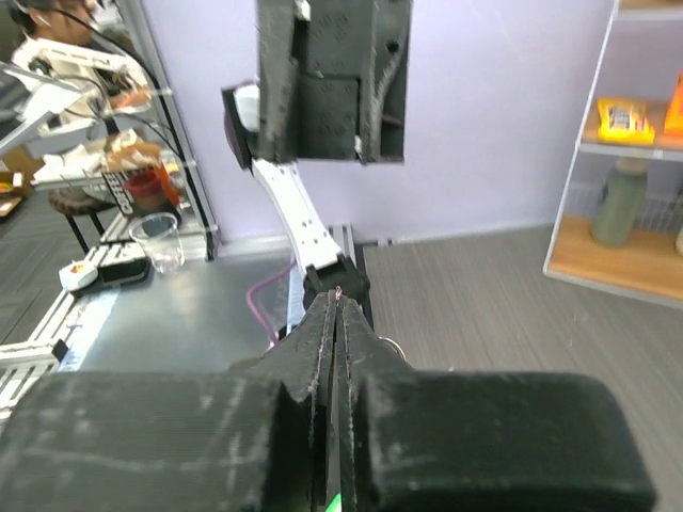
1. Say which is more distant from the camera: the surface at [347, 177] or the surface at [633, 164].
the surface at [347, 177]
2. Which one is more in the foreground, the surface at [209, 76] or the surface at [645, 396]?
the surface at [645, 396]
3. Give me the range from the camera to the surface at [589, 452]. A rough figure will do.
roughly 3 centimeters
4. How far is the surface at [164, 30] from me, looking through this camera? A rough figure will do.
roughly 65 centimeters
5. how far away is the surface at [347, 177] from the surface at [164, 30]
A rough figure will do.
roughly 40 centimeters
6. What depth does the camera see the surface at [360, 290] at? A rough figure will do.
roughly 56 centimeters
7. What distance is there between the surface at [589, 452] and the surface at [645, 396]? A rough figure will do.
roughly 64 centimeters
